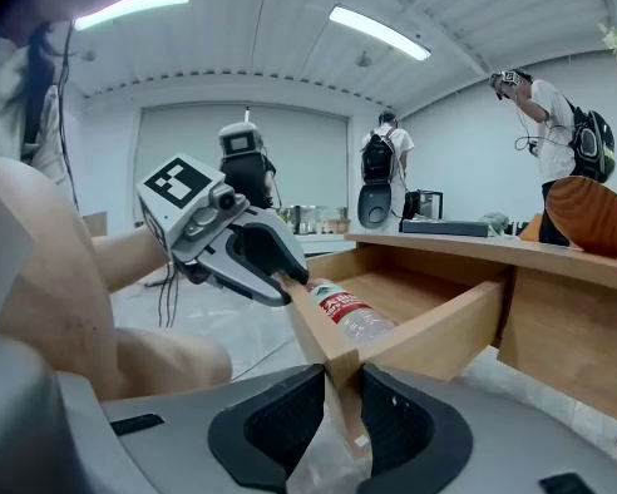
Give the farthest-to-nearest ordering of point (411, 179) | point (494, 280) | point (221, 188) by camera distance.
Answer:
1. point (411, 179)
2. point (221, 188)
3. point (494, 280)

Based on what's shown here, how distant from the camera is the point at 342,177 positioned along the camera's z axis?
3301mm

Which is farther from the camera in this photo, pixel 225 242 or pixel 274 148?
pixel 274 148

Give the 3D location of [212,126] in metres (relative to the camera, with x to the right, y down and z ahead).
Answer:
(-1.524, -1.888, 2.679)

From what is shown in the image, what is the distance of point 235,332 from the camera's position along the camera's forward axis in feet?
2.866

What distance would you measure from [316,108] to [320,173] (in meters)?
1.133

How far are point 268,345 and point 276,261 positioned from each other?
649 mm

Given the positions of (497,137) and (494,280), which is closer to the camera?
(494,280)

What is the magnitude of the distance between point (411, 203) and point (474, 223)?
2.343m

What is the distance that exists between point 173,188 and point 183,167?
0.031 m

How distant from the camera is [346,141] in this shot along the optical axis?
3241 mm

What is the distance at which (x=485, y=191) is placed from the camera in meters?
1.764

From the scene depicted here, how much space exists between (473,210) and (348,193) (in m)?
2.059

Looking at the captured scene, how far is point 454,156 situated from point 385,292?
3.020 meters

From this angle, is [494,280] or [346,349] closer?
[346,349]

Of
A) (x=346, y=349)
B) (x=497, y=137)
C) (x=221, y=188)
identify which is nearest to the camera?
(x=346, y=349)

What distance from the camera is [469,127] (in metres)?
1.877

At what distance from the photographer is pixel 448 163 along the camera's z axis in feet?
7.395

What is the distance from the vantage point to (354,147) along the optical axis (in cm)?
312.9

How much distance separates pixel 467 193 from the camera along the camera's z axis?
79.24 inches

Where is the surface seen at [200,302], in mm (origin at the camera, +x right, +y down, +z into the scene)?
(-882, 420, 1413)

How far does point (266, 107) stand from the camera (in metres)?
2.838

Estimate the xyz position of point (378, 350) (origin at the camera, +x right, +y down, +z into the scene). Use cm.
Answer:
(4.1, 6.3, 9.9)
